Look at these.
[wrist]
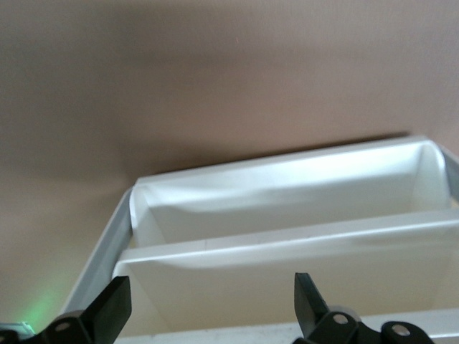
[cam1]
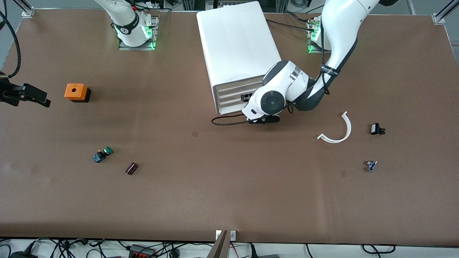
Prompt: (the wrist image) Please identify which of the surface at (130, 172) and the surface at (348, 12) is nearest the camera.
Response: surface at (348, 12)

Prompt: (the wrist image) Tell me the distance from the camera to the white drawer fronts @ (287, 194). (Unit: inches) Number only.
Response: 9.8

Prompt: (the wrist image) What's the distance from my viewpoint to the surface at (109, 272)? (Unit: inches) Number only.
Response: 7.8

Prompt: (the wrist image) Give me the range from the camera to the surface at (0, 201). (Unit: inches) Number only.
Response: 11.3

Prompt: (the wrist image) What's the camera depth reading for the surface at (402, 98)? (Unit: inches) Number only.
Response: 8.7

